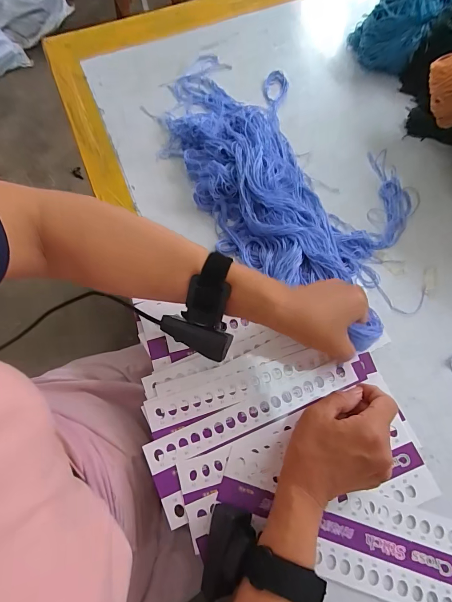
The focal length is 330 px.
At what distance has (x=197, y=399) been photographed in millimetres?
350

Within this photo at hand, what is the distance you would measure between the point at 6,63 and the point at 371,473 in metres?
2.186

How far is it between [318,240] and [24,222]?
302 mm

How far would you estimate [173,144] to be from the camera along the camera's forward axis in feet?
1.723

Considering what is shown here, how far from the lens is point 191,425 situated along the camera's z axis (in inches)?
13.37

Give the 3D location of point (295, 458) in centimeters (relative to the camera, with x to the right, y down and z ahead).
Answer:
(6.1, 13.9, 27.2)

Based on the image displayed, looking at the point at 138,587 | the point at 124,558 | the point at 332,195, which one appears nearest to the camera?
the point at 124,558

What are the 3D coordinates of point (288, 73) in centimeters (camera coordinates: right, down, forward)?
(10.5, -37.2, 59.3)

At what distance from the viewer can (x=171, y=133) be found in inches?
20.92

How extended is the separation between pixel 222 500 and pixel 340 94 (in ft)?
2.017

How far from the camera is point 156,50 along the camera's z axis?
0.623 meters

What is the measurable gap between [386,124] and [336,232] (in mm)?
223

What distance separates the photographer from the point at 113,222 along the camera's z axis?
0.289 metres

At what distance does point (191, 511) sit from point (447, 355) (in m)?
0.330

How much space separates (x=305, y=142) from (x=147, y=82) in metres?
0.288

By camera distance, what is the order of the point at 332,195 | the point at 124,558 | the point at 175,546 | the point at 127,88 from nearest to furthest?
the point at 124,558
the point at 175,546
the point at 332,195
the point at 127,88

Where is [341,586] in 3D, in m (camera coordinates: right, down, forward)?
(0.108, 0.266, 0.276)

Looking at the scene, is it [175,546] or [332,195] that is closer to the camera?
[175,546]

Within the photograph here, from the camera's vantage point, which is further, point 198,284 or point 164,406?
point 164,406

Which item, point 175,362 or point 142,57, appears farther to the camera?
point 142,57

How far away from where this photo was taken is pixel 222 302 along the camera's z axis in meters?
0.304

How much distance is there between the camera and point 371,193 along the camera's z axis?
480 millimetres

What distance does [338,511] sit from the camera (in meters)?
0.304
